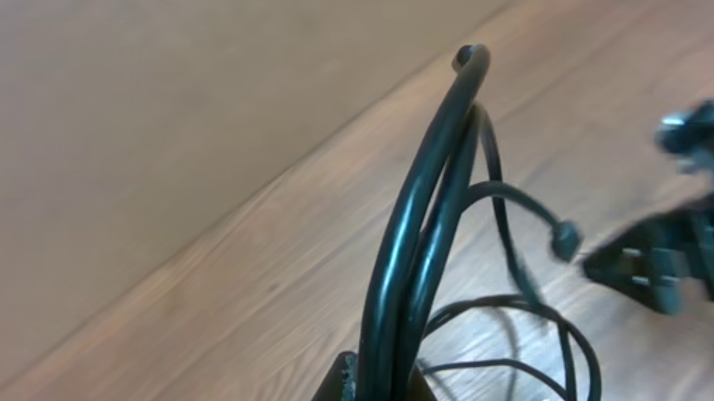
Prompt: Is it the case that pixel (497, 14) is closer to the camera than pixel (680, 102)?
A. Yes
B. No
Response: B

Prompt: Is it the case that pixel (461, 301) is closer to the camera than pixel (235, 266)?
A. Yes
B. No
Response: A

Prompt: Is it the case that pixel (658, 111) is closer to the camera than pixel (103, 324)?
A. No
B. Yes
Response: B

